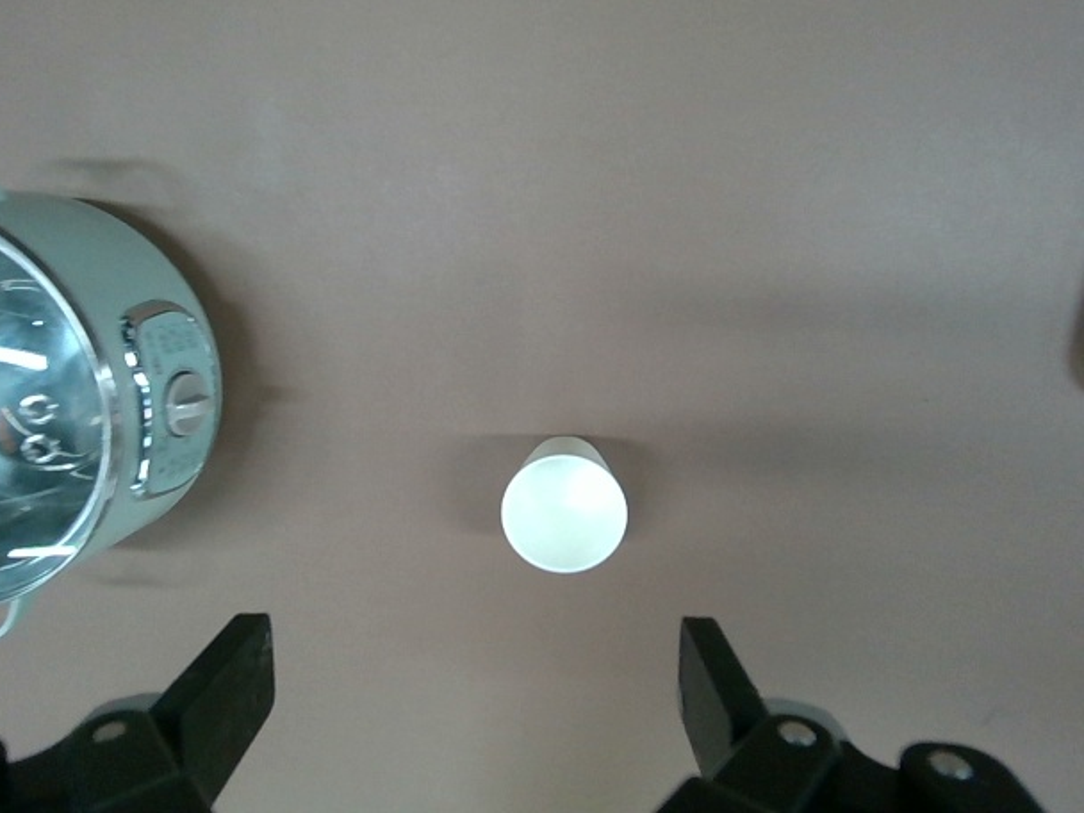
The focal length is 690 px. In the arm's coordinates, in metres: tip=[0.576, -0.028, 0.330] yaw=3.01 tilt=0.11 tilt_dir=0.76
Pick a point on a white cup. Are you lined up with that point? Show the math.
White cup: pixel (562, 505)
Where the gripper would land: (537, 398)
Error right in the picture ≈ 0.019 m
Error up in the picture ≈ -0.053 m
Picture right, in the arm's axes = (cos(yaw), sin(yaw)) = (cos(3.01), sin(3.01)) = (-0.991, 0.131)
Picture up, in the arm's axes = (-sin(yaw), cos(yaw)) = (-0.131, -0.991)
Move = error right · picture right + error up · picture up = 0.019 · (-0.991, 0.131) + (-0.053) · (-0.131, -0.991) = (-0.012, 0.055) m
New position = tip + move = (0.576, -0.028) + (-0.012, 0.055) = (0.564, 0.027) m
Distance to move = √((-0.012)² + 0.055²) = 0.056 m
Lined up (within 0.02 m)? 0.056 ≥ 0.02, so no
